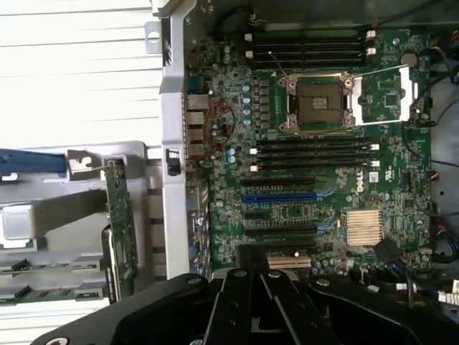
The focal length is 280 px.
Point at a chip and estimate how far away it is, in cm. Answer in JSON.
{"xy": [320, 100], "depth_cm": 35.4}
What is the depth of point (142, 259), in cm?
37.7
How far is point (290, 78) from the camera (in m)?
0.353
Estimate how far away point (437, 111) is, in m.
0.374
